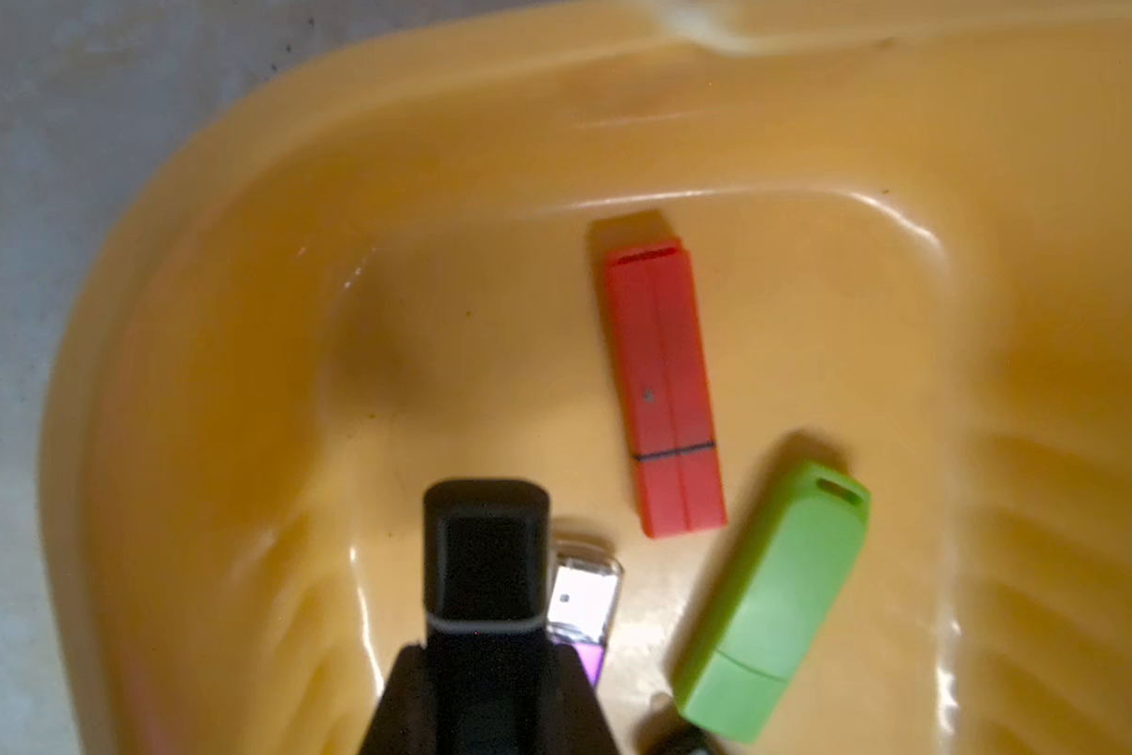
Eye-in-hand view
Tell me the distance from the viewpoint to the red drive near (x=653, y=312). I need it in cm. Roughly is fine. Don't use digits.
Twelve centimetres.
Quick check: the red drive near (x=653, y=312) wider than 4 centimetres? True or false?
False.
How long do you think the red drive near (x=653, y=312) is, in cm? Roughly is fine. Don't use digits.
Six centimetres.
